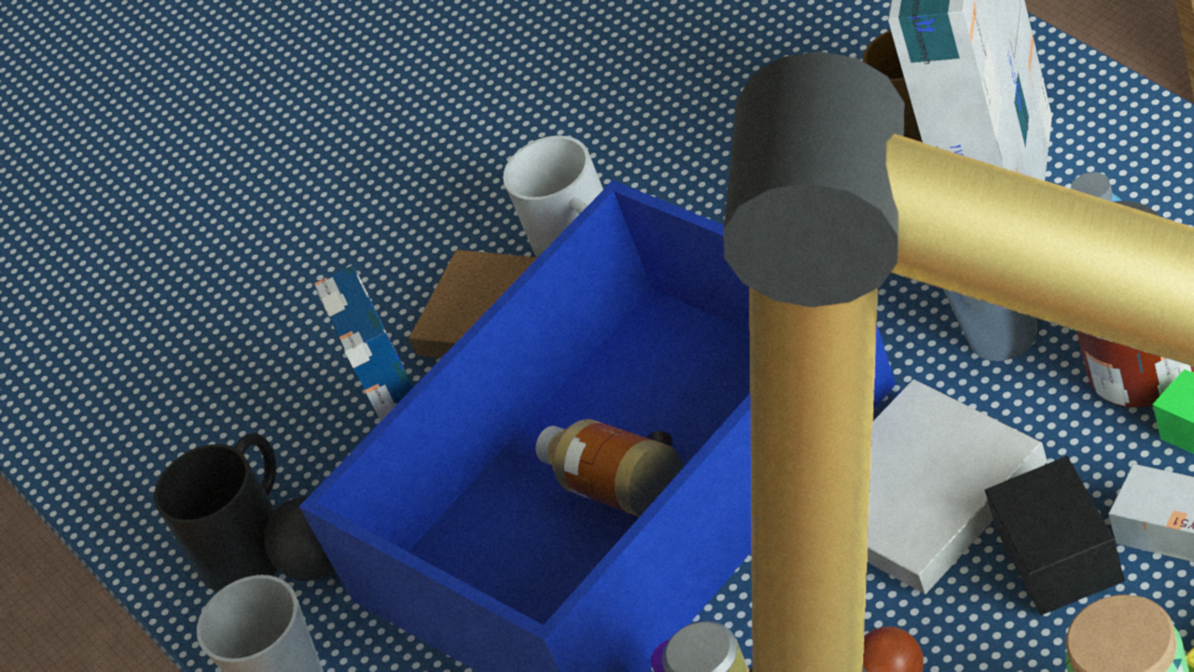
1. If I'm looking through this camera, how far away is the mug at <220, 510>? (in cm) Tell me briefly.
Maybe 225 cm.
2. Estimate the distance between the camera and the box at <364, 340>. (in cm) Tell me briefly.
I'd say 223 cm.
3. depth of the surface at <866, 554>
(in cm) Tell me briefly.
166 cm, roughly.
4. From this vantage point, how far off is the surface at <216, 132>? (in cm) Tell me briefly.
272 cm.
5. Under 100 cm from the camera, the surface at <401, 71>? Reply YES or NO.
NO
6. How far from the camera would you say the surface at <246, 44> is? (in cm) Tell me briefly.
280 cm.
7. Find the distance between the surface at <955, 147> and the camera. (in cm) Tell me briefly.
I'd say 220 cm.
